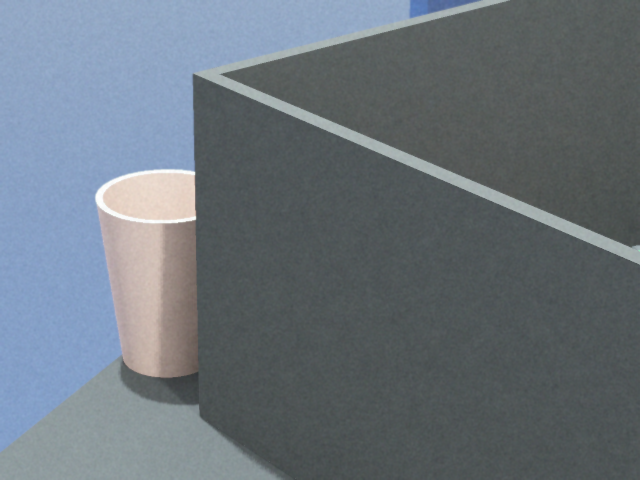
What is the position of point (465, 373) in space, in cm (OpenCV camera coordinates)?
(5.5, 5.1, 66.1)

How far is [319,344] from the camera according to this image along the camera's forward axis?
730 mm

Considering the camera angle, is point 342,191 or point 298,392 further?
point 298,392

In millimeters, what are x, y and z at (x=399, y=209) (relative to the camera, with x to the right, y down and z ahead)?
(30, -12, 666)

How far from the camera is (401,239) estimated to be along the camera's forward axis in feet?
2.20

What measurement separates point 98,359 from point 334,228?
2.07 metres

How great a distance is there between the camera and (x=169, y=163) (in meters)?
3.48

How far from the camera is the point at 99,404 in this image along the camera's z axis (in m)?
0.83

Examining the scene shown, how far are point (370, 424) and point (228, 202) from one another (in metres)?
0.12

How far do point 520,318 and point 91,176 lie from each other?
283.9cm

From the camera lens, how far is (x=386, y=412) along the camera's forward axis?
2.317 feet

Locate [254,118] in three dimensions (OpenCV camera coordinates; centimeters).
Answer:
(-2.7, -5.1, 72.3)

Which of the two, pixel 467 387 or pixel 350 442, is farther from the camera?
pixel 350 442

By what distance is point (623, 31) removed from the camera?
3.023 ft

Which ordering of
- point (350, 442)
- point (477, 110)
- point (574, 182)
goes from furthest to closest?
point (574, 182), point (477, 110), point (350, 442)

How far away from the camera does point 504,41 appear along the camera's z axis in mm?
862

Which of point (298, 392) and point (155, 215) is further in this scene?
point (155, 215)

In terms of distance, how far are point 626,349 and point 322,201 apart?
0.524ft

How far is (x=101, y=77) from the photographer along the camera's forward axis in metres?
3.96

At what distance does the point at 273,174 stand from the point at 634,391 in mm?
197

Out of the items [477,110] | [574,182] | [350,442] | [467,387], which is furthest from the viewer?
[574,182]

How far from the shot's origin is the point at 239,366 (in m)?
0.78

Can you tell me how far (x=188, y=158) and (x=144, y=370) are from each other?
2.67 metres
